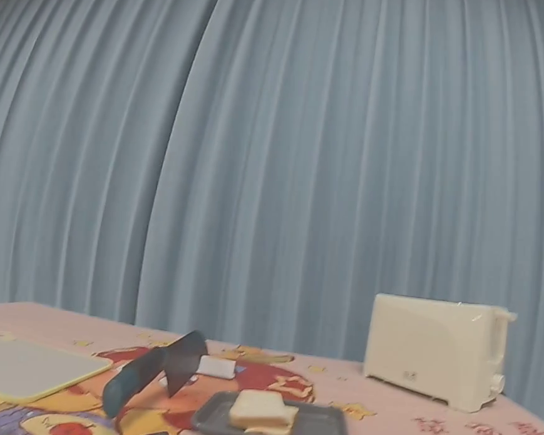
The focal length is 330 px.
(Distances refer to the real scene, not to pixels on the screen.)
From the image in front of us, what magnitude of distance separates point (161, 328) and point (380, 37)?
4.966 ft

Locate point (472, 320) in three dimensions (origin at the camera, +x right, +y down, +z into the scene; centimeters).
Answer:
(28.3, 13.9, 39.1)

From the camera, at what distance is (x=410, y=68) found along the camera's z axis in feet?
4.13

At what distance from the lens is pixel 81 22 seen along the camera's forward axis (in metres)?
1.74

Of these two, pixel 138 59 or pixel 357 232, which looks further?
pixel 138 59

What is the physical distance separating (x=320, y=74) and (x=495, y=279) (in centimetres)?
107.5

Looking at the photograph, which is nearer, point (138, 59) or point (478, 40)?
point (478, 40)

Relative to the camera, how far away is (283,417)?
27.0cm

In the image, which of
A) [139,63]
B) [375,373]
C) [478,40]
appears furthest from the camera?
[139,63]

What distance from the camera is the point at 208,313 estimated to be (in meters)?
1.23

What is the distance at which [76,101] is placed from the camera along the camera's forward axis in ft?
5.19

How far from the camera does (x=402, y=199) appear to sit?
1148 millimetres

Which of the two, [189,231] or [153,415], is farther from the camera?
[189,231]

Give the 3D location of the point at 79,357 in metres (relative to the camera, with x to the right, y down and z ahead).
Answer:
(-0.300, 0.197, 0.438)

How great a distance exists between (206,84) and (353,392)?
4.516 feet

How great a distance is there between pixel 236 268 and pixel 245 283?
75 mm

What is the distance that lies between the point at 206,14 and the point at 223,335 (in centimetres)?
151.9

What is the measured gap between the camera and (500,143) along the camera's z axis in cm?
110.4

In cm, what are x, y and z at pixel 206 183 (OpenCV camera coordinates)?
(-25.9, -13.6, 131.1)

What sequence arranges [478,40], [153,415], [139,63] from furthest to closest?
[139,63]
[478,40]
[153,415]

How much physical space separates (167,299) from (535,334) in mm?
1460

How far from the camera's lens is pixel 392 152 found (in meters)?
1.20

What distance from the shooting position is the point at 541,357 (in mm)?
902
